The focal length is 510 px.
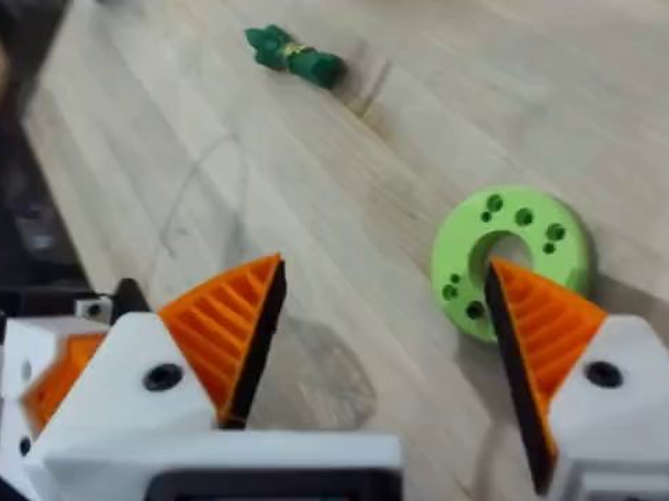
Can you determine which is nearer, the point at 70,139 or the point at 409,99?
the point at 409,99

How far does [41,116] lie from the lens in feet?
2.565

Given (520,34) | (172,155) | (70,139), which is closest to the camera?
(520,34)

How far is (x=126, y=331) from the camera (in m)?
0.171

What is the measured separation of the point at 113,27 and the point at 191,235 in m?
0.337

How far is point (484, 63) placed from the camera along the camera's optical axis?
1.015 feet

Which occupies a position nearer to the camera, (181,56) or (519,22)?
(519,22)

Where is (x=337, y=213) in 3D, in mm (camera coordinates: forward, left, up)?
(379, -3, 28)

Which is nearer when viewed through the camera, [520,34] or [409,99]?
[520,34]

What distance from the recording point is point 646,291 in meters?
0.242

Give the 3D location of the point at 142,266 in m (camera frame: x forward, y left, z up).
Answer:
(0.553, 0.201, -0.017)

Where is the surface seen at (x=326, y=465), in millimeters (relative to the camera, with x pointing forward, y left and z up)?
(110, 2, -46)

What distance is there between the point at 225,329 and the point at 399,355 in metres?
0.182

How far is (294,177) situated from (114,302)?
0.892 ft

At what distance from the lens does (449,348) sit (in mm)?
311

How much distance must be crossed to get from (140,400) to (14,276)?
668 millimetres

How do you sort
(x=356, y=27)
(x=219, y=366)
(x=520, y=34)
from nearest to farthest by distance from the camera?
(x=219, y=366) < (x=520, y=34) < (x=356, y=27)

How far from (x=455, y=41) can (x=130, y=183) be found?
1.341 ft

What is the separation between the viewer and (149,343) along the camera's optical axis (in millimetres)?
166

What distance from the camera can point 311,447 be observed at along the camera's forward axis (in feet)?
0.377

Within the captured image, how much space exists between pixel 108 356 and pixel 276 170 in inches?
11.21

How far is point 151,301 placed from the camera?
21.15 inches

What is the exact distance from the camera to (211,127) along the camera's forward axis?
1.626ft
